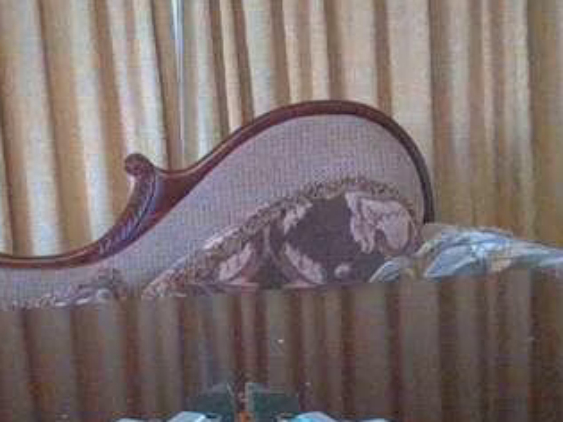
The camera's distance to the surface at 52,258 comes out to 1.88 m.
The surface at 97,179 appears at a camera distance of 2.41 m.
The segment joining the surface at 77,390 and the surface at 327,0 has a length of 2.22 m.
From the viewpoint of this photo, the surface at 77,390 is 0.48 m away.
